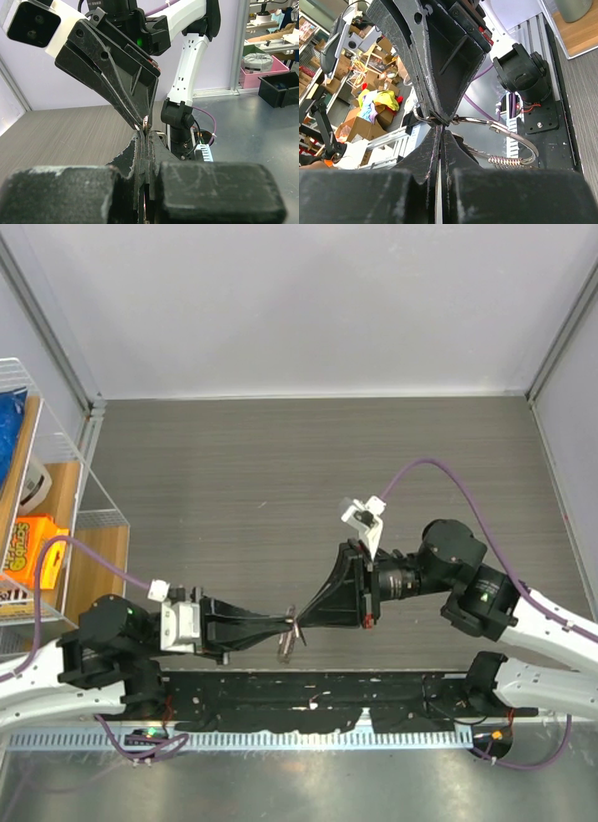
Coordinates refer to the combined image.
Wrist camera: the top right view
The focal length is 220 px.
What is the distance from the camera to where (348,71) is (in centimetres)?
363.0

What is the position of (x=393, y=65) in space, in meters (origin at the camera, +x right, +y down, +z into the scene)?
(-0.855, -0.727, 3.394)

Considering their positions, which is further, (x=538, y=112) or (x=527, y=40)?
(x=527, y=40)

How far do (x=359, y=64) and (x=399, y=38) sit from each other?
11.882ft

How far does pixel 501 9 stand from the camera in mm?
685

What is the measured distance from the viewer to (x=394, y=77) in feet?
10.245

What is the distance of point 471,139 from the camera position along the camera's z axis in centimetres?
58.2

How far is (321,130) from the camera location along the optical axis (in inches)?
35.18

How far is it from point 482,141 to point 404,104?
2.193 meters

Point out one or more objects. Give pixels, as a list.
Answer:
- keyring (525, 140)

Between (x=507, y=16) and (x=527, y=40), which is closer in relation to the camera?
(x=527, y=40)

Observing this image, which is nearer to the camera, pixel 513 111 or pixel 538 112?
pixel 538 112

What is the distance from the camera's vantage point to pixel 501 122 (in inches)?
21.32

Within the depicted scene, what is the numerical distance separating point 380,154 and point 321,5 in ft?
14.999

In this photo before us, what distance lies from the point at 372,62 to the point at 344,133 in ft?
4.757

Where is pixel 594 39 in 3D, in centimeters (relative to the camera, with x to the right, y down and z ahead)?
(31.9, -15.9, 47.9)

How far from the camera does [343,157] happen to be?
2.842ft

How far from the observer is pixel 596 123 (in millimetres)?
401
